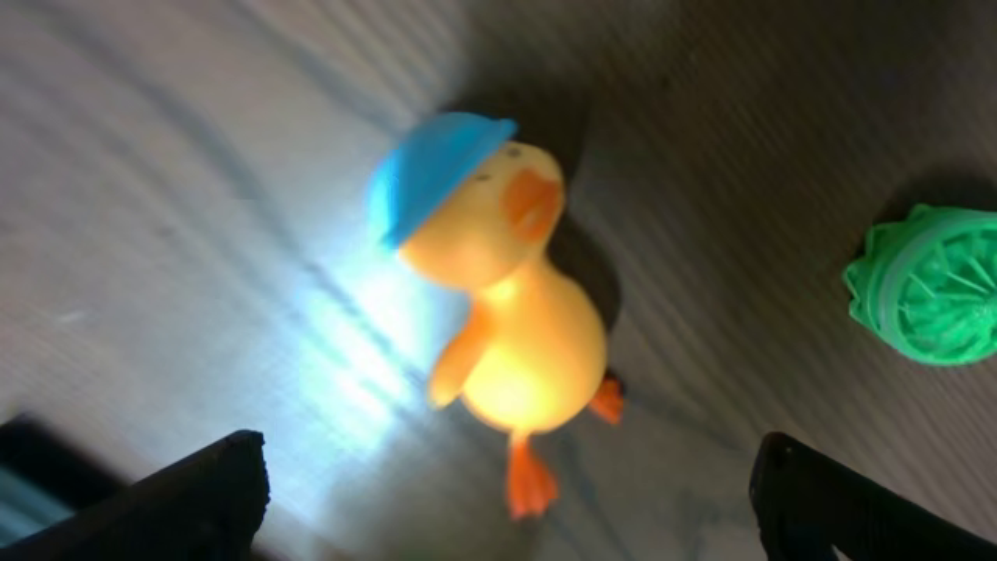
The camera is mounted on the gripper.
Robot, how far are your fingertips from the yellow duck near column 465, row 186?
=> I estimate 68 mm.
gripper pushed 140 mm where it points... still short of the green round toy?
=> no
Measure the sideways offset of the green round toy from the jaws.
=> Roughly 133 mm to the right.
